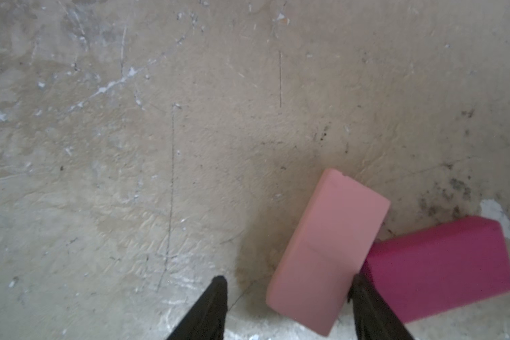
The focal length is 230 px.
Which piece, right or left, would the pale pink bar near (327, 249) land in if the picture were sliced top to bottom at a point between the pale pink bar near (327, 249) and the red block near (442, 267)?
left
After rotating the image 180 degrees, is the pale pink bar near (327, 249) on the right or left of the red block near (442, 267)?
right
